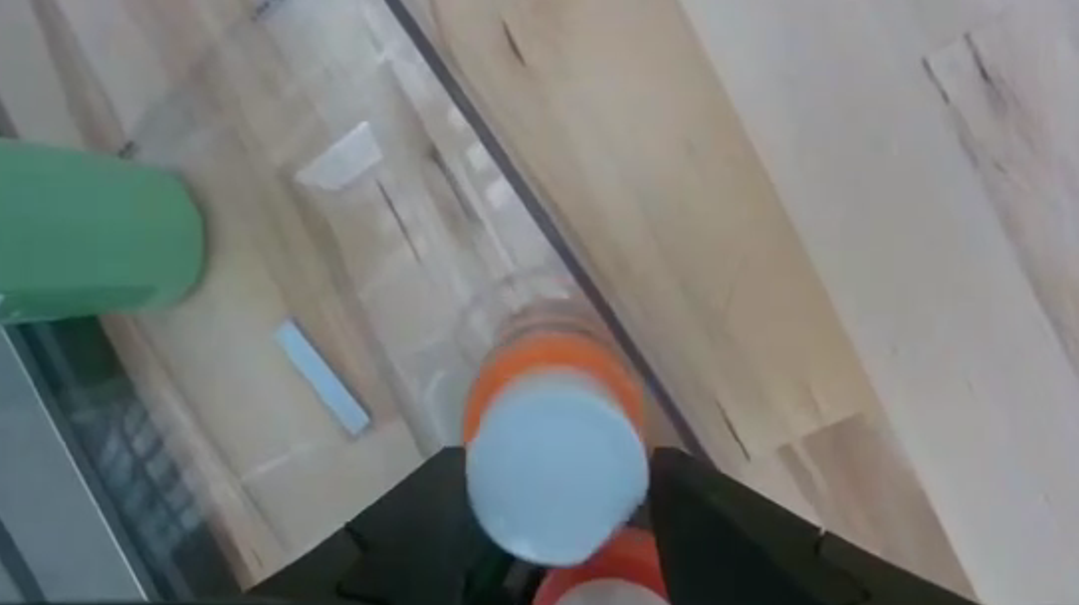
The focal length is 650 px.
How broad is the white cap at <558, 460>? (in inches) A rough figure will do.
Just about 1 in.

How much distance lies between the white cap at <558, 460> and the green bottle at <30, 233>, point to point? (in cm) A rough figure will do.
It's about 15 cm.

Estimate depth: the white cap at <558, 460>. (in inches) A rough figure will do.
Somewhere near 4 in.

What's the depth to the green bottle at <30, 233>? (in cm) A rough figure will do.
It's about 16 cm away.

